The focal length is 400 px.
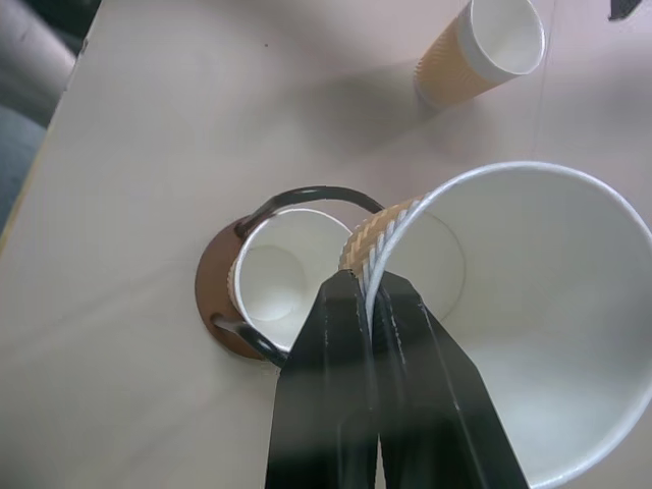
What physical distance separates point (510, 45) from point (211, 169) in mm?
257

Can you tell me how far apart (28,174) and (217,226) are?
0.120 meters

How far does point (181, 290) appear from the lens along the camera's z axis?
272 millimetres

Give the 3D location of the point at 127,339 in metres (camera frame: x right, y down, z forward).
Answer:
(-0.124, 0.062, 0.257)

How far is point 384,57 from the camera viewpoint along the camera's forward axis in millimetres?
362

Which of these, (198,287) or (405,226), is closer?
(405,226)

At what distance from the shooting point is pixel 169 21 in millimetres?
290

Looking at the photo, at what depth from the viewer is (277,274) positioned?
0.295 meters

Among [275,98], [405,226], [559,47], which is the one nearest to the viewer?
[405,226]

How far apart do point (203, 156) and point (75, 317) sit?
0.135 metres

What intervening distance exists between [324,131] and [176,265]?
157 mm

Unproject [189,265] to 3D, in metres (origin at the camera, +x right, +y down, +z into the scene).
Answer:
(-0.090, 0.015, 0.275)

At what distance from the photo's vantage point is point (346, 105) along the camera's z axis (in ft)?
1.116

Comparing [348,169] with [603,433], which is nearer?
[603,433]

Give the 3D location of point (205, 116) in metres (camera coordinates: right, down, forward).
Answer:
(-0.085, -0.093, 0.293)

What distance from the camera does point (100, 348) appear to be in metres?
0.250

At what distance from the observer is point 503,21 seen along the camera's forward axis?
320mm

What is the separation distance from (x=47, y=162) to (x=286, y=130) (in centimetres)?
16.4

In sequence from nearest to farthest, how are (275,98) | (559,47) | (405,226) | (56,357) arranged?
(405,226) → (56,357) → (275,98) → (559,47)

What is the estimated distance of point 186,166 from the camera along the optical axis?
0.283 metres

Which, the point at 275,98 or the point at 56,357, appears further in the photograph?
the point at 275,98

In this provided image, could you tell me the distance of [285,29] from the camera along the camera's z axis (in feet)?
1.069

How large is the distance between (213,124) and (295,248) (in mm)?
109
